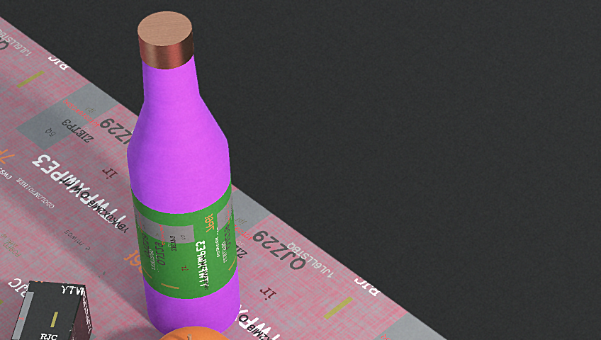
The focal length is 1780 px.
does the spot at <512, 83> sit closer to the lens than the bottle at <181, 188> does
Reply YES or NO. NO
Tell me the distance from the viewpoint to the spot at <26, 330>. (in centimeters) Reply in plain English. 108 centimetres.
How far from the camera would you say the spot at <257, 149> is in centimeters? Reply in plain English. 239 centimetres.
